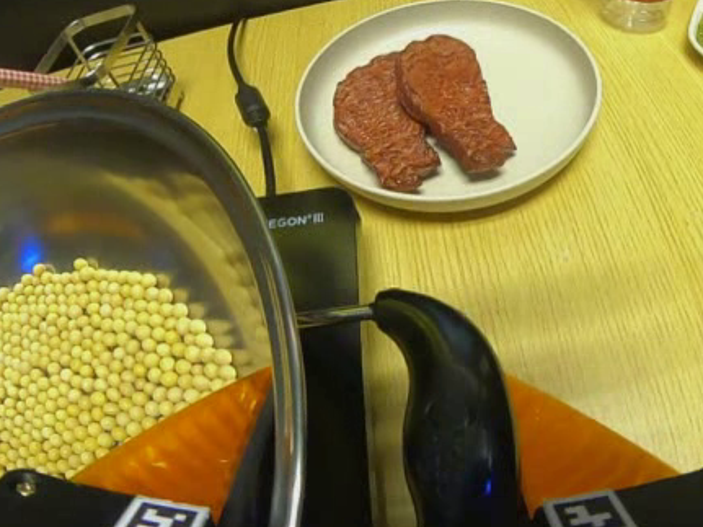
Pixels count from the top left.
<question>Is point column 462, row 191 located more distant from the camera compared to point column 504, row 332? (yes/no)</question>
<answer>yes</answer>
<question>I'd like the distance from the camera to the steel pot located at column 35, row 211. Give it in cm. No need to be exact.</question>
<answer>21 centimetres</answer>
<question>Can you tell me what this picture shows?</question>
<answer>A gripper with orange fingers is at the black handle of a metal pan holding round, pale yellow beans, with a plate of two steak-like pieces behind it on a light wooden table.</answer>
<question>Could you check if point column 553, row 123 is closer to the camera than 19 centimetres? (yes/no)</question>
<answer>no</answer>
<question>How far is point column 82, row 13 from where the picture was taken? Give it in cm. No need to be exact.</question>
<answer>42 centimetres</answer>
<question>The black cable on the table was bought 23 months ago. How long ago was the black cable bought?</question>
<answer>23 months ago</answer>
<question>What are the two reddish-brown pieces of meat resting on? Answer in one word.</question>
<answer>Plate</answer>
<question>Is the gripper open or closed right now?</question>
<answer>It looks closed around the black handle, though the fingertips are partly hidden.</answer>
